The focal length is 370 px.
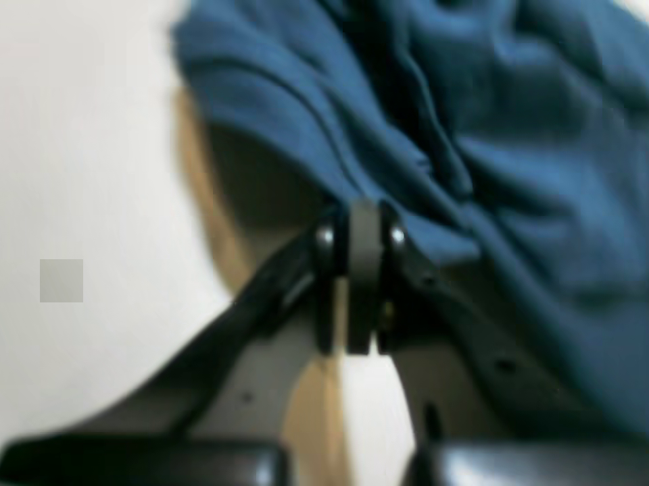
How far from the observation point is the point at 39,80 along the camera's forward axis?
0.618ft

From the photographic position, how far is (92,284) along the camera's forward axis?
151 mm

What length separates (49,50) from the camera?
19.7 centimetres

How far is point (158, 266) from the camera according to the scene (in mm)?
156

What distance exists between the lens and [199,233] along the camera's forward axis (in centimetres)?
16.3

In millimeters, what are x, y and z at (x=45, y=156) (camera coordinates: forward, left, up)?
(171, 124, 39)

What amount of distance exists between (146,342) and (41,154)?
10.1 centimetres

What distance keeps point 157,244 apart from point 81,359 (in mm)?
50

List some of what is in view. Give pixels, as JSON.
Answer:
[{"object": "t-shirt", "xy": [518, 169]}]

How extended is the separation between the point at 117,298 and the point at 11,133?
97 millimetres

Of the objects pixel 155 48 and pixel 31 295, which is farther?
pixel 155 48

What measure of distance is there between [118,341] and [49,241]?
53 mm

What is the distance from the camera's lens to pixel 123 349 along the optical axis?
14.2 cm

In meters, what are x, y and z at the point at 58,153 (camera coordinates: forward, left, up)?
(0.173, 0.119, 0.040)

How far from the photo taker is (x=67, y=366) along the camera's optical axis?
13.9cm

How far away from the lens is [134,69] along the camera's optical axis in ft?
0.641
